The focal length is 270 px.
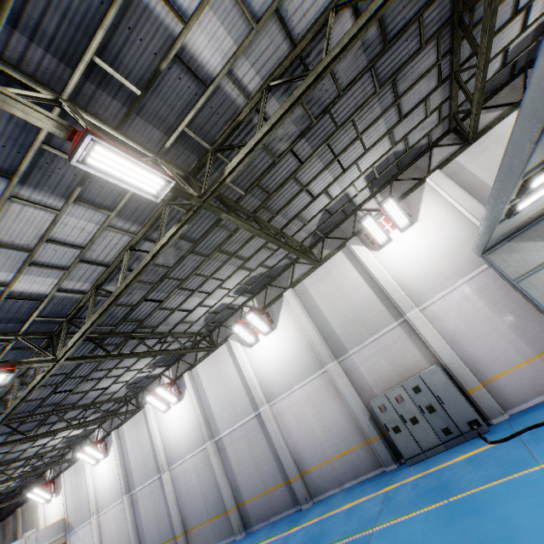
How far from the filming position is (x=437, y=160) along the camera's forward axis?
11086mm

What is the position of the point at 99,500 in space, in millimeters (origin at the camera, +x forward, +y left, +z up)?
(18312, 11588, -15365)

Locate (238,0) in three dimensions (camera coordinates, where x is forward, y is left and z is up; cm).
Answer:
(480, 59, 479)

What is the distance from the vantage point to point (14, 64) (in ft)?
13.8

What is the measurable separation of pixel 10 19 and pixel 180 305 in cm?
957

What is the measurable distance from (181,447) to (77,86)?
1703cm

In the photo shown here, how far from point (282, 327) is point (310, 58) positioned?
412 inches

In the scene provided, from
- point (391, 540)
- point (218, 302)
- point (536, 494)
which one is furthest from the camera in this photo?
point (218, 302)

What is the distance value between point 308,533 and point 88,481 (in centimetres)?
1837

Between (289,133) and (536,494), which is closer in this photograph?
(536,494)

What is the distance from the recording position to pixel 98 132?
4.91 metres

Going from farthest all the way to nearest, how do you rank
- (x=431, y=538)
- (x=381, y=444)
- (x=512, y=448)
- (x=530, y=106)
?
(x=381, y=444)
(x=512, y=448)
(x=431, y=538)
(x=530, y=106)

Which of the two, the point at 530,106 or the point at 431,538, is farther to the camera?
the point at 431,538

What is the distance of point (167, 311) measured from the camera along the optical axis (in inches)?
472

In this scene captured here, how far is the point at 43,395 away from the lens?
1275 centimetres

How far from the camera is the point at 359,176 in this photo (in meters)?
10.7

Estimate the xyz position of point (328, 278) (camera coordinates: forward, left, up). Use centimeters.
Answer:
(1259, -262, -29)

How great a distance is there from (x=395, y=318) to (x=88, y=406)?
1747 cm

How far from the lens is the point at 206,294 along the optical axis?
40.8ft

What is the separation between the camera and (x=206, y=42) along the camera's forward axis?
5.12 meters

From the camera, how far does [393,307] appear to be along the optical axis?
35.8 feet

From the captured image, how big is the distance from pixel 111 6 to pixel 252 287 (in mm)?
11069

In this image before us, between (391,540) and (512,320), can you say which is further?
(512,320)
